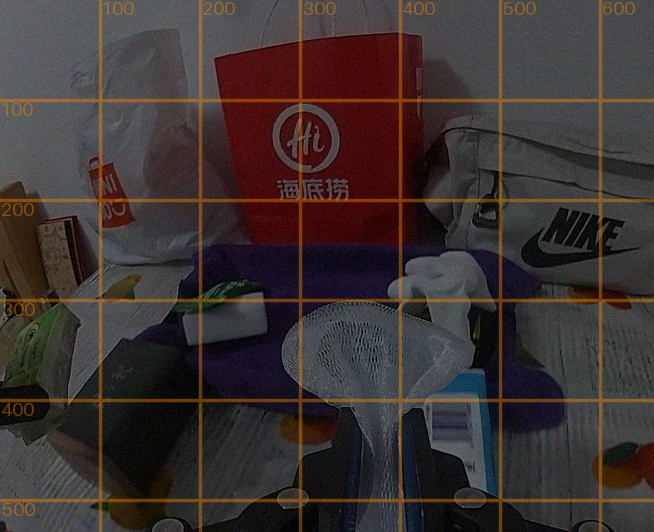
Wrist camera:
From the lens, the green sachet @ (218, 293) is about 0.399 meters away.
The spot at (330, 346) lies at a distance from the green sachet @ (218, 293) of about 0.285 meters.
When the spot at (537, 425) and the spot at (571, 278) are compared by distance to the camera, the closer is the spot at (537, 425).
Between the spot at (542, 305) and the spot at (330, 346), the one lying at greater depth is the spot at (542, 305).
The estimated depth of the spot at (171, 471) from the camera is 0.278 meters.
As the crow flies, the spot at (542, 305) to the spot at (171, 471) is 0.401 meters.
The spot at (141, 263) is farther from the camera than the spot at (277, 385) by 0.273 meters.
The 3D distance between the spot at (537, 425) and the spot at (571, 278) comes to 0.213 meters.
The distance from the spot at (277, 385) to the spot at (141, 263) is 0.381 meters.
